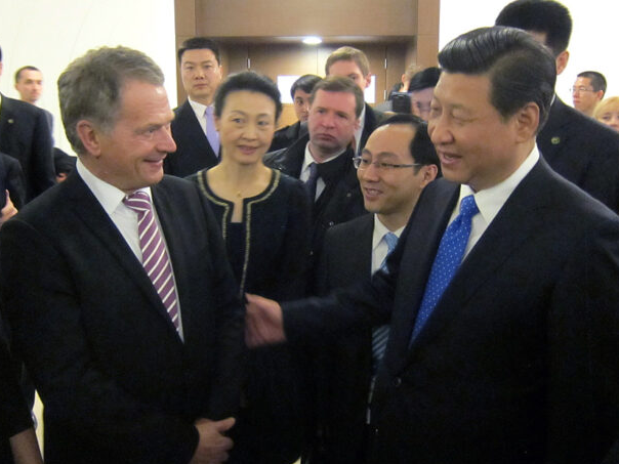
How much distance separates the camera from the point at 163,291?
1611mm

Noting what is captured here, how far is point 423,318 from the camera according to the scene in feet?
5.18

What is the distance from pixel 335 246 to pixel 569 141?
3.21 ft

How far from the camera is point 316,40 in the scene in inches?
301

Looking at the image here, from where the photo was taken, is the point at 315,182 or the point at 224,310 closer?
the point at 224,310

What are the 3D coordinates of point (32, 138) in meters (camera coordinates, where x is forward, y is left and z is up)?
(3.89, 1.74, 0.59)

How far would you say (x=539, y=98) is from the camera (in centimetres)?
145

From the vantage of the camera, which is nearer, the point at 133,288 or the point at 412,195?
the point at 133,288

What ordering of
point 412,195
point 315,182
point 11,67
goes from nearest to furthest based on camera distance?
1. point 412,195
2. point 315,182
3. point 11,67

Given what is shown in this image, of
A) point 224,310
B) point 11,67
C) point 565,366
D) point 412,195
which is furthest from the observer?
point 11,67

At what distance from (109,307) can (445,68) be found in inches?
39.2

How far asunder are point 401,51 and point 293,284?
20.4 feet

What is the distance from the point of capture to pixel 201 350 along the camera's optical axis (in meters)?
1.68

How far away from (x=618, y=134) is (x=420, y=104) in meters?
1.29

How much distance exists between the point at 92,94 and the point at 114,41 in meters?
5.70

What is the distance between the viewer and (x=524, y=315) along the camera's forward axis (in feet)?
4.47

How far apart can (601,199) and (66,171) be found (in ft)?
12.9

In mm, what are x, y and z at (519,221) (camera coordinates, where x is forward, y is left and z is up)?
(1397, -465, 23)

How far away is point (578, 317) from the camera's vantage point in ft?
4.26

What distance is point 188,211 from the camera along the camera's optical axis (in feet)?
5.81

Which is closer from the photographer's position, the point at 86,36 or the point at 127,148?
the point at 127,148

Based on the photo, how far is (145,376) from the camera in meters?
1.56

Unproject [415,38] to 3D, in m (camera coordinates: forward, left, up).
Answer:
(7.24, -1.22, 2.24)
